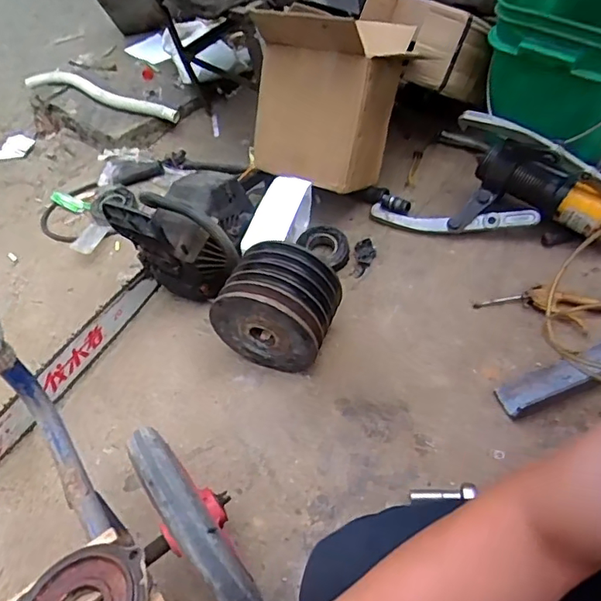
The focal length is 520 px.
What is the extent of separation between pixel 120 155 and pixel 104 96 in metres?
0.21

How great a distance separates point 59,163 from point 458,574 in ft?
4.75

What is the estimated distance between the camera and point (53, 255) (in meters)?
1.24

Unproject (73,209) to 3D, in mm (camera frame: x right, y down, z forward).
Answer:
(-571, -229, 1302)

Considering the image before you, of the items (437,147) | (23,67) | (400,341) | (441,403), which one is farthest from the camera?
(23,67)

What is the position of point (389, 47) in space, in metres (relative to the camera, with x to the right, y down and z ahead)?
(0.171, -0.486, 0.993)

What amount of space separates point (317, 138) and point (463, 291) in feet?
1.29

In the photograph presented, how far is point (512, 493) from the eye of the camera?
0.37 meters

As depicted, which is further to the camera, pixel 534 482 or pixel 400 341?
pixel 400 341

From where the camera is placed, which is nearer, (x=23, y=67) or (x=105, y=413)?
(x=105, y=413)

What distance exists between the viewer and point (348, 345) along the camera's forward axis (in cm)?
96.5

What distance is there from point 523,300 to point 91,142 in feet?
3.75

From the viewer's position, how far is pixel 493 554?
36.1cm

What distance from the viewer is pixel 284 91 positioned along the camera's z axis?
94.5 cm

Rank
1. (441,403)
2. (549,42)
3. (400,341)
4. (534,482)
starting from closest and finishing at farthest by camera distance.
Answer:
1. (534,482)
2. (549,42)
3. (441,403)
4. (400,341)

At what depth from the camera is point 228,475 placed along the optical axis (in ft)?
2.81

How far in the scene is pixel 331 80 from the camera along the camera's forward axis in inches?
35.73

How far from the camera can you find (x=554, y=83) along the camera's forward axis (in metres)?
0.83

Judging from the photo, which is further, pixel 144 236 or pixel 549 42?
pixel 144 236

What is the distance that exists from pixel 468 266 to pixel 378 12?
0.49m

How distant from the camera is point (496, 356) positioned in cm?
86.7

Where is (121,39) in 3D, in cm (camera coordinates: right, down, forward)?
(-55.0, -80.0, 158.5)

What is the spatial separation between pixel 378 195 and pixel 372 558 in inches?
29.07
